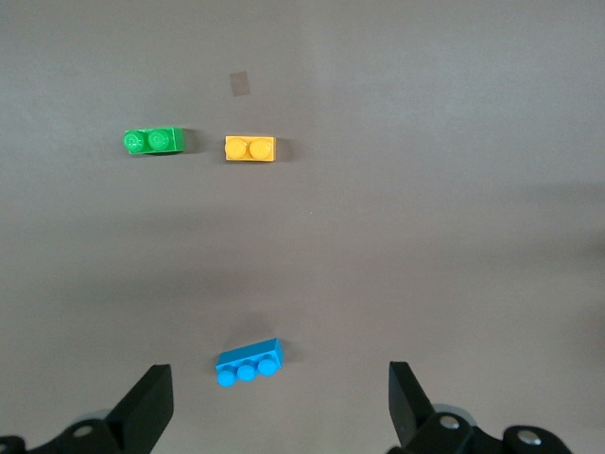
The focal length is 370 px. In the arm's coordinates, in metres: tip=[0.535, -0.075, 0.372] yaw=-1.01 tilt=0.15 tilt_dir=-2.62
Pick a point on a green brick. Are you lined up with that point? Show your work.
Green brick: at (154, 141)
Spot straight below the gripper: (299, 213)
Error right in the image: about -0.178 m
Error up in the image: about 0.106 m
Image right, in the arm's axes = (cos(yaw), sin(yaw)) = (cos(-1.01), sin(-1.01)) = (0.532, -0.847)
Image up, in the arm's axes = (-sin(yaw), cos(yaw)) = (0.847, 0.532)
Move = error right * image right + error up * image up = -0.178 * (0.532, -0.847) + 0.106 * (0.847, 0.532) = (-0.005, 0.207) m
New position = tip + move = (0.535, -0.075) + (-0.005, 0.207) = (0.530, 0.132) m
Distance to move = sqrt((-0.005)^2 + 0.207^2) = 0.207 m
Lined up (within 0.02 m)? 0.207 >= 0.02, so no
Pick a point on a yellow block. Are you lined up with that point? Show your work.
Yellow block: at (250, 148)
Spot straight below the gripper: (299, 213)
Error right in the image: about -0.058 m
Error up in the image: about 0.093 m
Image right, in the arm's axes = (cos(yaw), sin(yaw)) = (cos(-1.01), sin(-1.01)) = (0.532, -0.847)
Image up, in the arm's axes = (-sin(yaw), cos(yaw)) = (0.847, 0.532)
Move = error right * image right + error up * image up = -0.058 * (0.532, -0.847) + 0.093 * (0.847, 0.532) = (0.048, 0.099) m
New position = tip + move = (0.535, -0.075) + (0.048, 0.099) = (0.583, 0.024) m
Distance to move = sqrt(0.048^2 + 0.099^2) = 0.110 m
Lined up (within 0.02 m)? 0.110 >= 0.02, so no
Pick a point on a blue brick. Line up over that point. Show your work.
Blue brick: at (248, 362)
Spot straight below the gripper: (299, 213)
Error right in the image: about -0.082 m
Error up in the image: about -0.219 m
Image right, in the arm's axes = (cos(yaw), sin(yaw)) = (cos(-1.01), sin(-1.01)) = (0.532, -0.847)
Image up, in the arm's axes = (-sin(yaw), cos(yaw)) = (0.847, 0.532)
Move = error right * image right + error up * image up = -0.082 * (0.532, -0.847) + (-0.219) * (0.847, 0.532) = (-0.229, -0.047) m
New position = tip + move = (0.535, -0.075) + (-0.229, -0.047) = (0.306, -0.122) m
Distance to move = sqrt((-0.229)^2 + (-0.047)^2) = 0.234 m
Lined up before moving (within 0.02 m)? 0.234 >= 0.02, so no
